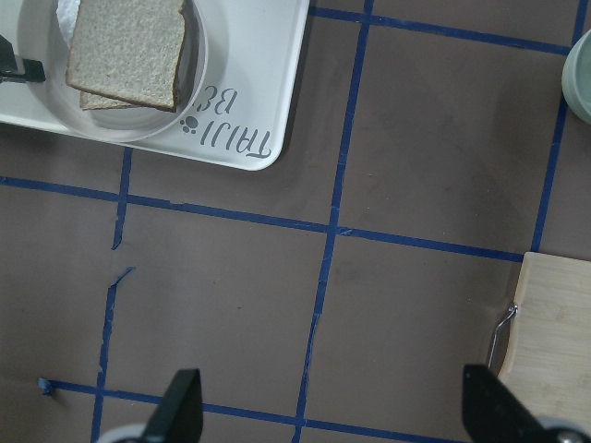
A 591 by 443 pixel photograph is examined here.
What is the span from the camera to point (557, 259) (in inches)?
19.23

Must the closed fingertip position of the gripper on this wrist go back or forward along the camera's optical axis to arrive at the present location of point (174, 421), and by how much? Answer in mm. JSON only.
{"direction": "back", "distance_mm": 45}

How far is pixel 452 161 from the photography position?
0.488m

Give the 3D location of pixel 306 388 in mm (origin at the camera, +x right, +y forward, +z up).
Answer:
(6, 516, -205)

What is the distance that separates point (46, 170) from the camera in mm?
490

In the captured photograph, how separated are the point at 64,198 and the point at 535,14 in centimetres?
57.2

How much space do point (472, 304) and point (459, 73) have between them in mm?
267

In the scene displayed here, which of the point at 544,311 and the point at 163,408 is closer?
the point at 163,408

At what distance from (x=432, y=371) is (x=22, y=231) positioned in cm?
51.2

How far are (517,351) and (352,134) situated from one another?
0.315 metres

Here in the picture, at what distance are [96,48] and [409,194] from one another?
36.7cm

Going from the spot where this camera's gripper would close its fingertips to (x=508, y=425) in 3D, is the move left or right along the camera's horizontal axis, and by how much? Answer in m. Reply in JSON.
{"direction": "right", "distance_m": 0.045}

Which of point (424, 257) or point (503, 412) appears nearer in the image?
point (503, 412)

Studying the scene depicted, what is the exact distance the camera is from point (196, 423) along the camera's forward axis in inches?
5.40

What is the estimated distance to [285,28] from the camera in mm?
474

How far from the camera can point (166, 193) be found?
492mm

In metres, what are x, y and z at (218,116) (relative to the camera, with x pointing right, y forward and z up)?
(-0.094, 0.483, 0.115)

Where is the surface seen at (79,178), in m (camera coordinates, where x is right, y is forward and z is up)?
(-0.254, 0.491, 0.046)

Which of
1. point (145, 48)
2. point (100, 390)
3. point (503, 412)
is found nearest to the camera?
point (503, 412)

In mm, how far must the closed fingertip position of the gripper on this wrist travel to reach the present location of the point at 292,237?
341

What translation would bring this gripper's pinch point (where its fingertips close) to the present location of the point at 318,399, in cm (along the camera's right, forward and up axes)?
(1.0, 35.8, -15.9)

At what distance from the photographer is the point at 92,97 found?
45.6 centimetres

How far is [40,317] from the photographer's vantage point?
1.664 ft

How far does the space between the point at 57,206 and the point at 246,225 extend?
0.219 meters

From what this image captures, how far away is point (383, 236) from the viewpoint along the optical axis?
49.8 centimetres

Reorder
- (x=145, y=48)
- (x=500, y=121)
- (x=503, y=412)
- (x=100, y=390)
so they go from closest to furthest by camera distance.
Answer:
(x=503, y=412) → (x=145, y=48) → (x=500, y=121) → (x=100, y=390)
